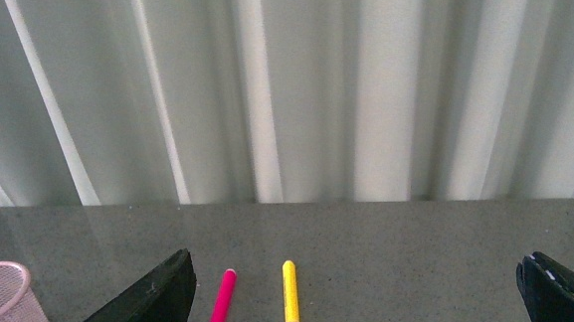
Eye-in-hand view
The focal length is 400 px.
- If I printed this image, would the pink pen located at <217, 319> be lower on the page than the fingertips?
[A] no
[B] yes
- [B]
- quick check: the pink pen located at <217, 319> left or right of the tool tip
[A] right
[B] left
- [B]
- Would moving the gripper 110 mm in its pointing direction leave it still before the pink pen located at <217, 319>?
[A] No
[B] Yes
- [B]
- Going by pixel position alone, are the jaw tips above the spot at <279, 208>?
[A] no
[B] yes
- [A]
